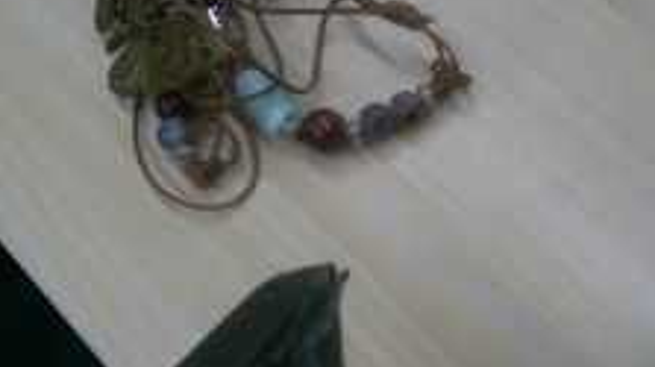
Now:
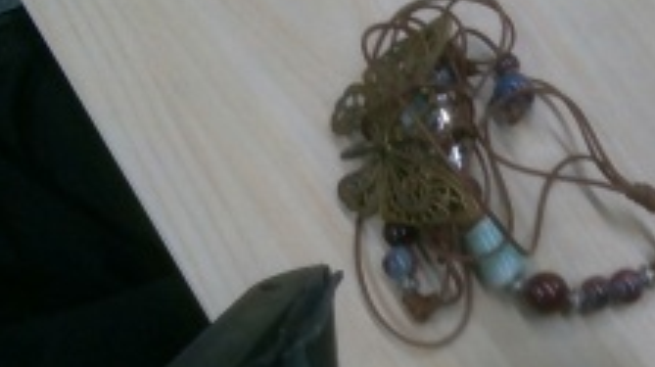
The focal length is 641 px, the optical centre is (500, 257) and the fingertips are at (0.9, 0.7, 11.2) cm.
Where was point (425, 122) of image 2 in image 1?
out of view
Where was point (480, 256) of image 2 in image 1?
[246, 103]
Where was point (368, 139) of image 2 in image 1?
[125, 23]
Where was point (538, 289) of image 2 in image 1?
[313, 125]
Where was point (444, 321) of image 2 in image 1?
[233, 184]
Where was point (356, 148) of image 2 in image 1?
[117, 35]
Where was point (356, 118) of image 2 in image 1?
[113, 7]
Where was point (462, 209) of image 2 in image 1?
[211, 54]
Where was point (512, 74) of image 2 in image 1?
out of view
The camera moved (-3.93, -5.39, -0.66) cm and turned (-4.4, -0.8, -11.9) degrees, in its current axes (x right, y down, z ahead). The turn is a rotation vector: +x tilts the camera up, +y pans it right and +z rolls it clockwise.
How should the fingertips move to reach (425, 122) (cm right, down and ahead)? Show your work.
Same point in image 1: out of view, so can't triangulate
Depth ≈ 14.2 cm
Right of the camera = (x - centre x) * depth / focal length = (425 - 500) * 14.2 / 641 = -1.7 cm
Down from the camera = (y - centre y) * depth / focal length = (122 - 257) * 14.2 / 641 = -3.0 cm
Offset = (right, down, depth) - fingertips = (-1.7, -3.0, 14.2) - (0.9, 0.7, 11.2) = (-2.6, -3.7, 3.0) cm
If I closed now, would that point be between the fingertips? no
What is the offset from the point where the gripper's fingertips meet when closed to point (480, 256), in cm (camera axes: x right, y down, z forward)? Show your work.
Same point in image 1: (246, 103)
Lens distortion: small
Without the rotation = (246, 103) rotated by (4.4, 0.8, 11.9) degrees = (293, 1)
Disparity in y = 1 - 256 = -255 px
Pixels from centre = 1 - 257 = -256 px
Depth = (focal length * move down - pixels from centre * move ahead) / disparity = (641 * (-5.39) - (-256) * (-0.66)) / (-255) = (-3454.99 - 168.96) / (-255) = -3623.95 / (-255) = 14.2 cm
Right of the camera = (x - centre x) * depth / focal length = (480 - 500) * 14.2 / 641 = -0.4 cm
Down from the camera = (y - centre y) * depth / focal length = (256 - 257) * 14.2 / 641 = 0.0 cm
Offset = (right, down, depth) - fingertips = (-0.4, 0.0, 14.2) - (0.9, 0.7, 11.2) = (-1.3, -0.7, 3.0) cm
If I closed now, would that point be between the fingertips? no
